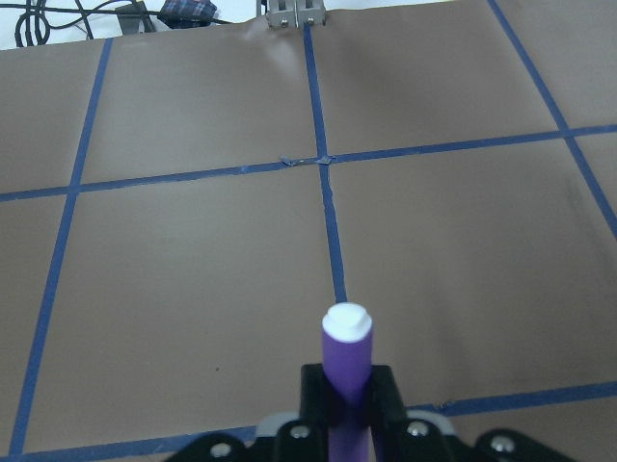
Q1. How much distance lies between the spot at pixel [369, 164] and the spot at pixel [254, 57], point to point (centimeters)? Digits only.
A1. 20.9

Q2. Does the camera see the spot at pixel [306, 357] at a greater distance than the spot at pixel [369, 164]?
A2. no

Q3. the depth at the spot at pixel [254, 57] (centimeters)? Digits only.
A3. 52.6

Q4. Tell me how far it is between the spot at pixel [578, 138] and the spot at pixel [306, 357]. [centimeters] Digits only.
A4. 34.1

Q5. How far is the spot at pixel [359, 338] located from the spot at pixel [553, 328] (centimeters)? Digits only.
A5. 27.7

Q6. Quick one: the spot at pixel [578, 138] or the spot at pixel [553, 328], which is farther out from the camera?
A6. spot at pixel [578, 138]

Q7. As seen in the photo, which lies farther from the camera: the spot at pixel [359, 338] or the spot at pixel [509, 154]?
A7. spot at pixel [509, 154]

